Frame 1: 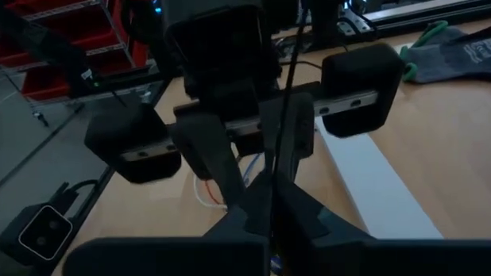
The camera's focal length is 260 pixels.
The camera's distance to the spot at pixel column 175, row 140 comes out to 16 centimetres.
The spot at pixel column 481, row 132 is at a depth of 28 centimetres.
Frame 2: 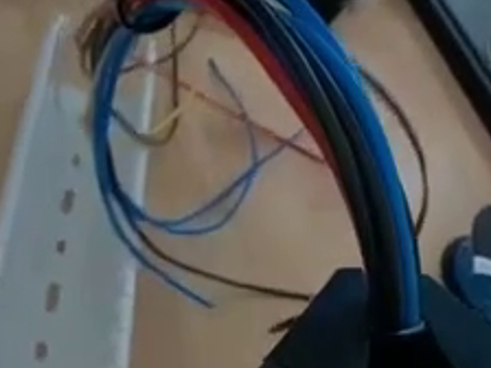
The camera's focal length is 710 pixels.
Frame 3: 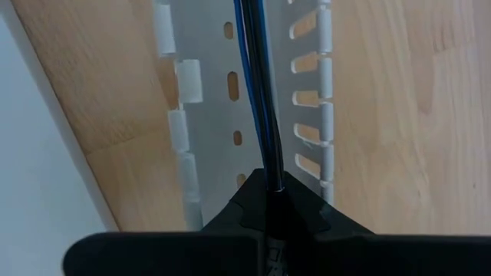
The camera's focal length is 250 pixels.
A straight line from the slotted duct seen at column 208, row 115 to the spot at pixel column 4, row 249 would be 11 centimetres long.
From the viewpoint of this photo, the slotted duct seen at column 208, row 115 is 12 centimetres away.
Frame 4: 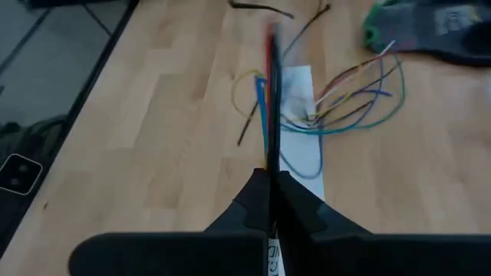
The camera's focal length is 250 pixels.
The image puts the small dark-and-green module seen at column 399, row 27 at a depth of 35 centimetres.
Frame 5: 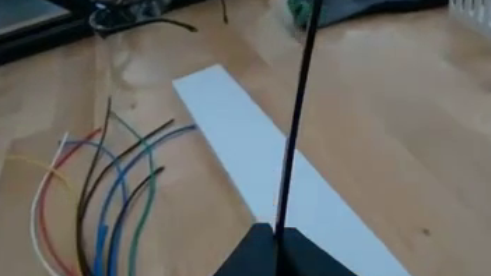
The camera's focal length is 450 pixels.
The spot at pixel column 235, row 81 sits 42 centimetres from the camera.
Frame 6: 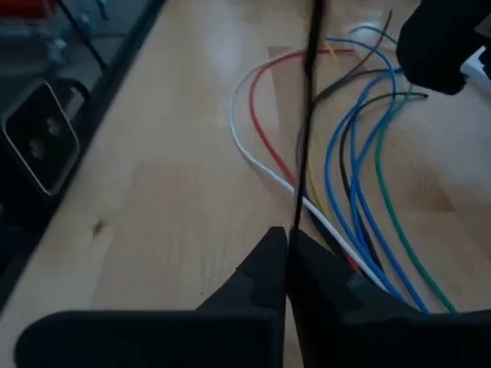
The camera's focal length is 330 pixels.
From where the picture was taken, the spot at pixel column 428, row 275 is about 14 centimetres away.
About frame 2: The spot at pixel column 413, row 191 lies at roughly 43 centimetres from the camera.
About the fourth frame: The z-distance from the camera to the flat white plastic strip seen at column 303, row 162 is 29 centimetres.
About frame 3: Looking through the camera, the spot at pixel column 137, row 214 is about 12 centimetres away.
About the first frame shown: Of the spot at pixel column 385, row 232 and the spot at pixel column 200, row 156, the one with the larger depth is the spot at pixel column 385, row 232.
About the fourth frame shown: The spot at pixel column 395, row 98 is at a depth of 31 centimetres.
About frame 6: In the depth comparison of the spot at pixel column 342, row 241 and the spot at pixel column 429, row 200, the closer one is the spot at pixel column 342, row 241.
